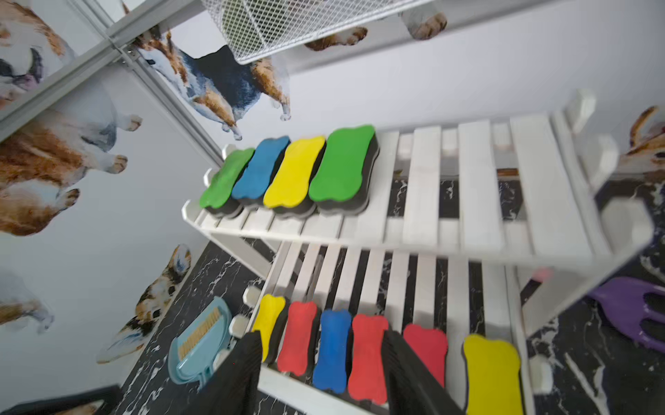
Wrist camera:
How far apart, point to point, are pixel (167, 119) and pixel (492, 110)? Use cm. about 73.1cm
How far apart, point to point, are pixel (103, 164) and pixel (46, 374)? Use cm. about 39.8cm
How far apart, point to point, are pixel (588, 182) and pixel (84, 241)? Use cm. about 73.4cm
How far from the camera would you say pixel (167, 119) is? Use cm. about 61.3cm
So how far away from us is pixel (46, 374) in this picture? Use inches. about 17.7in
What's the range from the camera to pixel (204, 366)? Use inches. about 16.6in
